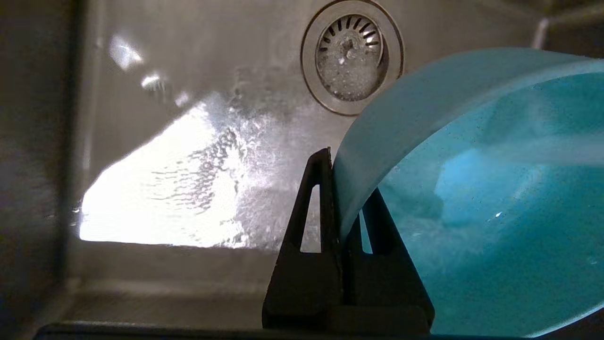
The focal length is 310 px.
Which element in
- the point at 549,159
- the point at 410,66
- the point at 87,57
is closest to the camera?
the point at 549,159

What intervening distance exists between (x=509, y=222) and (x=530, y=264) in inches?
0.82

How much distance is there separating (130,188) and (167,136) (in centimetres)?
5.8

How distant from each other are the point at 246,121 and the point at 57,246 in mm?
191

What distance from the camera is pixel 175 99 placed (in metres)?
0.270

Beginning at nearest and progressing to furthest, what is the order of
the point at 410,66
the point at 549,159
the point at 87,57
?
the point at 549,159, the point at 87,57, the point at 410,66

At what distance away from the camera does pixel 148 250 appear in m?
0.289

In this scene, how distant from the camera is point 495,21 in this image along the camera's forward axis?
34.2cm

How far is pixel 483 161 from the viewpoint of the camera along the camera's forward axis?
0.476 feet

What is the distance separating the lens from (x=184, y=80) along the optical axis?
0.268 metres

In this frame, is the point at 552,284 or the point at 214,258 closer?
the point at 552,284

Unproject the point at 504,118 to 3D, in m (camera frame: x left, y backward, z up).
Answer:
(-0.086, -0.129, 0.023)

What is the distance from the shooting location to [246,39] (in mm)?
274

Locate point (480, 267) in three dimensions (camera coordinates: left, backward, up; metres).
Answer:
(-0.089, -0.152, -0.047)

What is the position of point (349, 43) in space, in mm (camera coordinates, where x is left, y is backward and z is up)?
(-46, -300, 128)

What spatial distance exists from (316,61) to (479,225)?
0.209 m

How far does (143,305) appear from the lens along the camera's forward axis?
28.2 centimetres

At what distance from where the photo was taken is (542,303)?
0.135 m

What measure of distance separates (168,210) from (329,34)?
227mm

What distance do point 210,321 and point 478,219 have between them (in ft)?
0.803

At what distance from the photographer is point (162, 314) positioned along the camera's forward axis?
0.278 metres

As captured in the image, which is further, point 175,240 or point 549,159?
point 175,240
